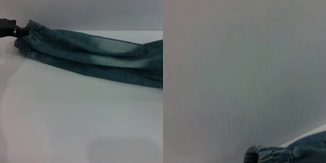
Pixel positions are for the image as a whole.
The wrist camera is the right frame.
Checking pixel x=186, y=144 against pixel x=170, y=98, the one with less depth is pixel x=170, y=98.
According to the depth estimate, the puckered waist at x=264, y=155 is 25.0 centimeters from the camera.
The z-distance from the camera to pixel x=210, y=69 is 23.5 centimeters.
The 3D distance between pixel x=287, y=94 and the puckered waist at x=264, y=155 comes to 10.5 centimeters.
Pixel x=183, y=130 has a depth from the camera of 25.6 centimeters.
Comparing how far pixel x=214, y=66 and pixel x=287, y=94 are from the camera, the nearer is pixel x=214, y=66.
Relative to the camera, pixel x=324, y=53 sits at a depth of 31.6 centimeters.
